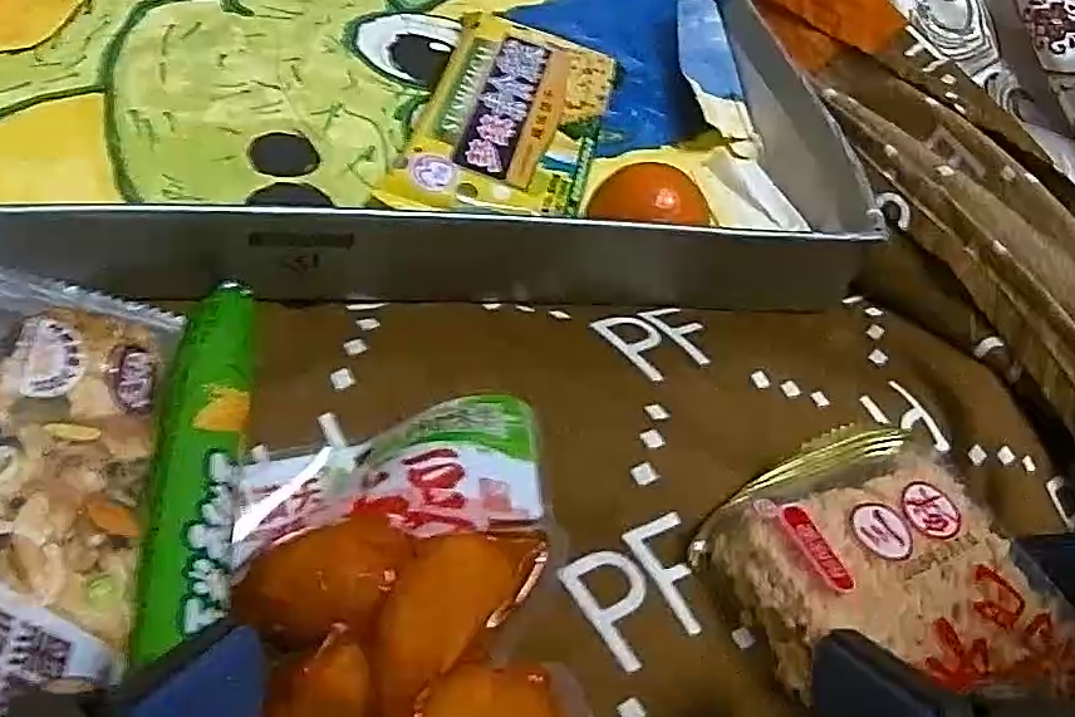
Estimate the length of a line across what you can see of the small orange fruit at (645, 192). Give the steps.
True size ≈ 3.0 cm
Edge pixels: (594, 190), (703, 195)
Size in pixels = √((703 − 594)² + (195 − 190)²) = 109 px
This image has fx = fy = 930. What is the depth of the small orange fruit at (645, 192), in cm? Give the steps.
Distance from the camera = focal length × true size ÷ size in pixels = 930 × 3.0 ÷ 109 = 25.6 cm
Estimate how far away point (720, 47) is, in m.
0.323
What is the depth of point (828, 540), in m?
0.182
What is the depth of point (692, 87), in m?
0.313
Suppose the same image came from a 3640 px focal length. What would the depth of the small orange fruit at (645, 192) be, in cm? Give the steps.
Distance from the camera = focal length × true size ÷ size in pixels = 3640 × 3.0 ÷ 109 = 100.2 cm
